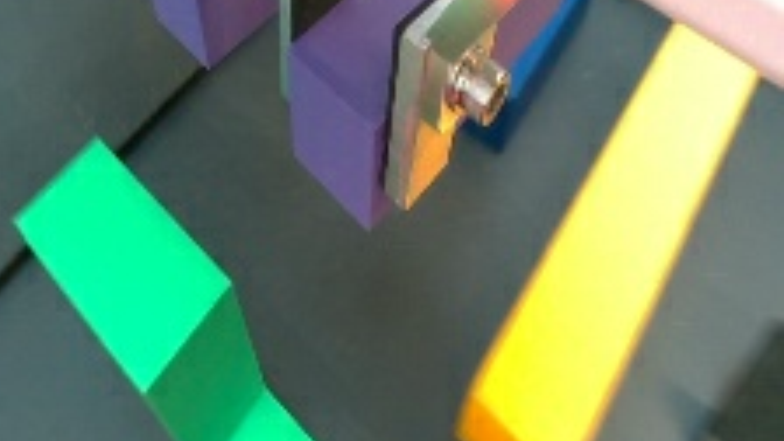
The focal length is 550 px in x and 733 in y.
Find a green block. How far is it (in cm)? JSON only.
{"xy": [159, 306], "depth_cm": 14.1}
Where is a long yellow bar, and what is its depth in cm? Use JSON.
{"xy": [533, 411], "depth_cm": 18.5}
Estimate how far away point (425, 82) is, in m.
0.12
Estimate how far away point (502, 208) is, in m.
0.26
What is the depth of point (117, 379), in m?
0.24
